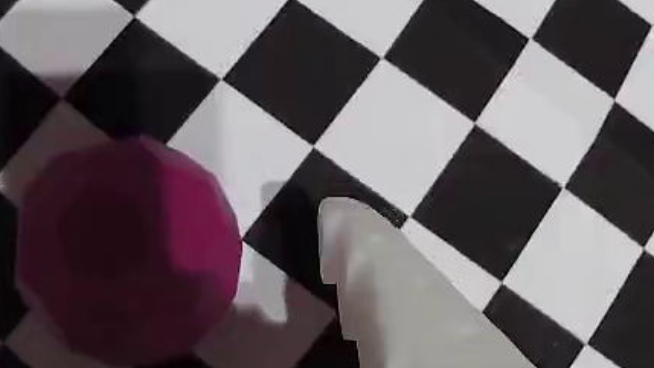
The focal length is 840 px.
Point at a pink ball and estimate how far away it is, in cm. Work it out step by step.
Position in the image: (130, 246)
Endpoints: (18, 282), (236, 225)
Apparent size = √((236 - 18)² + (282 - 225)²) = 225 px
Actual size ≈ 3.3 cm
Depth = focal length × actual size / apparent size = 840 × 3.3 / 225 = 12.3 cm
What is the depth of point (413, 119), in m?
0.144
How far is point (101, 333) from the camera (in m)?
0.110
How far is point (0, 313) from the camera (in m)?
0.135
